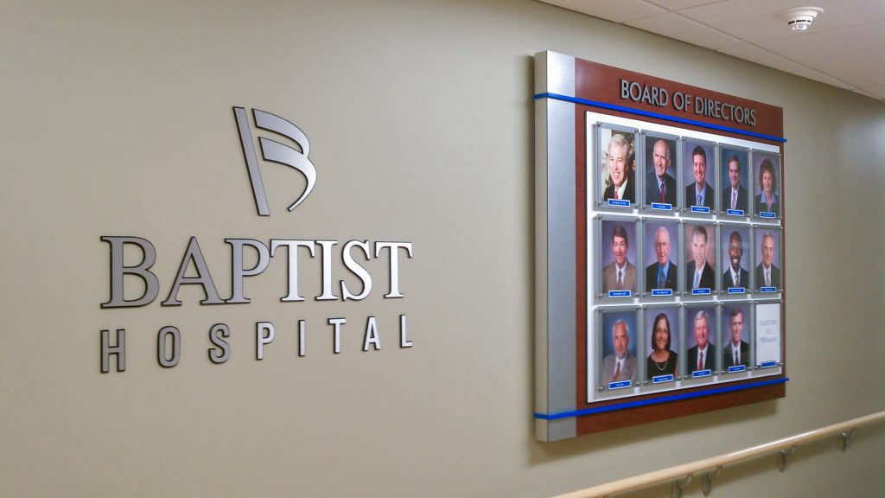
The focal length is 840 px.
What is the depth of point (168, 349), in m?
2.660
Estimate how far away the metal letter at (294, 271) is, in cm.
296.7
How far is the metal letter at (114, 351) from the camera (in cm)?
254.3
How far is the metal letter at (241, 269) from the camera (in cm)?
282.4
